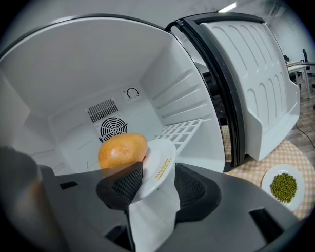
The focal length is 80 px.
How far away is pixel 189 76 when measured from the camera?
0.165m

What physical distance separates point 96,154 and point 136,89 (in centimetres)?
26.1

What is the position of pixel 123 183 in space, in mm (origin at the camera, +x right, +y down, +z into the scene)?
(-30, 50, 56)

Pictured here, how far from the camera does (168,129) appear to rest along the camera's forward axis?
26.5cm

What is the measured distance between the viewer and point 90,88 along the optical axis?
0.158 meters

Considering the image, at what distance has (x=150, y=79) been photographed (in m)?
0.246

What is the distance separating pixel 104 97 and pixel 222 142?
38.9 cm

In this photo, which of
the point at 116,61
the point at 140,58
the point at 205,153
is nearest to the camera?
the point at 116,61

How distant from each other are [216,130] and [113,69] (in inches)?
12.23

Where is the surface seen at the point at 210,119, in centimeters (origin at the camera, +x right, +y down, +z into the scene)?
(14.0, -1.8, 18.3)

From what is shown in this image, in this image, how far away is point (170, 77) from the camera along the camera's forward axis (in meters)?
0.200

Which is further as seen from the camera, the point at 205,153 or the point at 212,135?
the point at 205,153

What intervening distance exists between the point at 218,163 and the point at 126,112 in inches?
14.07

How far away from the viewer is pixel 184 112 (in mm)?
227

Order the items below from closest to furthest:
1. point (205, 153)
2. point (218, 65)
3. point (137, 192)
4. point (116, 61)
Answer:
1. point (137, 192)
2. point (218, 65)
3. point (116, 61)
4. point (205, 153)

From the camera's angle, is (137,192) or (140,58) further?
(140,58)

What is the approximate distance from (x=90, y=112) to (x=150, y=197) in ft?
1.111

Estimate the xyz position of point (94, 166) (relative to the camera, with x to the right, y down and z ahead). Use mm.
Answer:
(-178, 116, 167)

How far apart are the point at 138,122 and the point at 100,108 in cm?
13.2

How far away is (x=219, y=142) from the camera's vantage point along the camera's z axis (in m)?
0.192

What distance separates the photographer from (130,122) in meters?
0.250

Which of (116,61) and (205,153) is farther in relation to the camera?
(205,153)

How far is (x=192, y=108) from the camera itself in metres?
0.204
